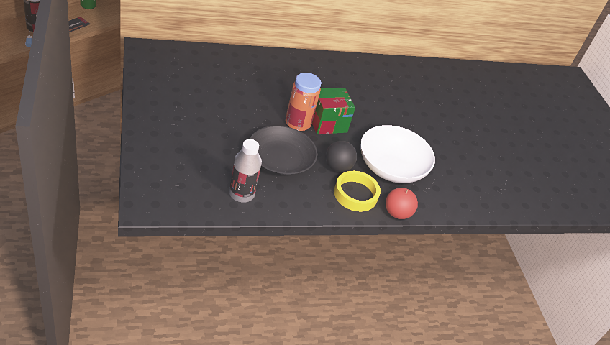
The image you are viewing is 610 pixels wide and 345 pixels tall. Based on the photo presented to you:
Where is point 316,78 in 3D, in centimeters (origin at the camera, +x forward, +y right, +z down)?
(143.7, 2.4, -20.2)

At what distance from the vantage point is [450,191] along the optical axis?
57.21 inches

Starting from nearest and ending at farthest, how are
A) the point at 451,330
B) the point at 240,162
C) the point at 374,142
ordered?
the point at 240,162, the point at 374,142, the point at 451,330

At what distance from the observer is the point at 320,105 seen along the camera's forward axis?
1.47m

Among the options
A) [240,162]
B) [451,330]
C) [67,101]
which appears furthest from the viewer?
[451,330]

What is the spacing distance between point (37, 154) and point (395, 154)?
0.76 meters

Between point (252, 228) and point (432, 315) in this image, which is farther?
point (432, 315)

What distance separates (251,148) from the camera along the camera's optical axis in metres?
1.23

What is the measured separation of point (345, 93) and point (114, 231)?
2.969 ft

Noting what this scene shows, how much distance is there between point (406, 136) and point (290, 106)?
0.27 meters

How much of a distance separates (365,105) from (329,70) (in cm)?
14.6

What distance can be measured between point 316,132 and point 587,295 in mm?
976

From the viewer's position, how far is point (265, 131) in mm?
1442

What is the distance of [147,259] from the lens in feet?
6.41

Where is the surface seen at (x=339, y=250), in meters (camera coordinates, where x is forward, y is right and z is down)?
(2.121, 0.109, 0.248)

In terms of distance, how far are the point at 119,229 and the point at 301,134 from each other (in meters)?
0.45

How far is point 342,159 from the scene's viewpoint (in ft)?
4.53

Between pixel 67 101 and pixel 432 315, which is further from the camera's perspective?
pixel 432 315

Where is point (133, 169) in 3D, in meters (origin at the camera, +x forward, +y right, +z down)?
(1.317, -0.339, -0.005)

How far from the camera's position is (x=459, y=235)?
2.27 meters

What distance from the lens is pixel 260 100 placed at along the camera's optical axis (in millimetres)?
1547

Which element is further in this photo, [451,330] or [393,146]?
[451,330]

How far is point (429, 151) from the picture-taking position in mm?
1471
